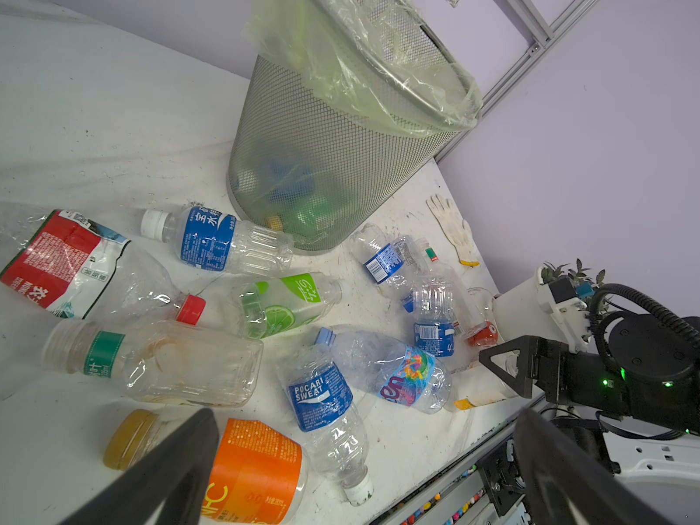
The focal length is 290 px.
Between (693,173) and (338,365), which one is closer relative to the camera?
(338,365)

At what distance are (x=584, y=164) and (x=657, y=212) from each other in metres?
0.175

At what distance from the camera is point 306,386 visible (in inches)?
12.39

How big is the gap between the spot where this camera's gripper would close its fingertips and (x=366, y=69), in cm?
23.7

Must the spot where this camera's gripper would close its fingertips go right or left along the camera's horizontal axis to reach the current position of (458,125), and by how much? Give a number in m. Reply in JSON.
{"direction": "right", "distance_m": 0.100}

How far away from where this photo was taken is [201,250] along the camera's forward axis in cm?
33.9

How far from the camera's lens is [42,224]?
0.265 meters

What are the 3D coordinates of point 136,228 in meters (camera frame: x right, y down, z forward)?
(-0.243, -0.037, 0.355)

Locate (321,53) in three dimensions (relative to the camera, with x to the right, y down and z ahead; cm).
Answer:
(-2.2, -15.6, 23.5)

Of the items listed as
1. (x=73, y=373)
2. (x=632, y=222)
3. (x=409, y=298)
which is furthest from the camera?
(x=632, y=222)

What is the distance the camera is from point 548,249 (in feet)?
2.406

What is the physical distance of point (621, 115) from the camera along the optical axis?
2.004 feet

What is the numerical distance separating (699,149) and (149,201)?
0.934m

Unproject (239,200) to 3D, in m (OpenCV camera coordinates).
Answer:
(-0.155, -0.082, 0.427)

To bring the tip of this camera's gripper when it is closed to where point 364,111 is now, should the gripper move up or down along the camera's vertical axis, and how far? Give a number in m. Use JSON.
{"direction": "up", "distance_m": 0.172}

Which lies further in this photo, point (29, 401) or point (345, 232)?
point (345, 232)

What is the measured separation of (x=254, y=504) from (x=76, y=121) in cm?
44.5

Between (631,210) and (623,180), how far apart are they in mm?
64

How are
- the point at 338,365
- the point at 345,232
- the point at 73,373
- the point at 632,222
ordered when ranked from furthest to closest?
1. the point at 632,222
2. the point at 345,232
3. the point at 338,365
4. the point at 73,373

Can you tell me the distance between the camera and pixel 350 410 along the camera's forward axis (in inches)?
13.12

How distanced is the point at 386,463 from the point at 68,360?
344 millimetres

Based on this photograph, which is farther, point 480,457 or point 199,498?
point 480,457

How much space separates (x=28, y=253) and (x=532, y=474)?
14.21 inches

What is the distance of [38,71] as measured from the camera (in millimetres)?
379

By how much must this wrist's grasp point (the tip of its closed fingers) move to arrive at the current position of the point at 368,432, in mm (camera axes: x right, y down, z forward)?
(20, 158, 295)

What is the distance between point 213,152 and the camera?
0.467m

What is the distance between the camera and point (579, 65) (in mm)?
671
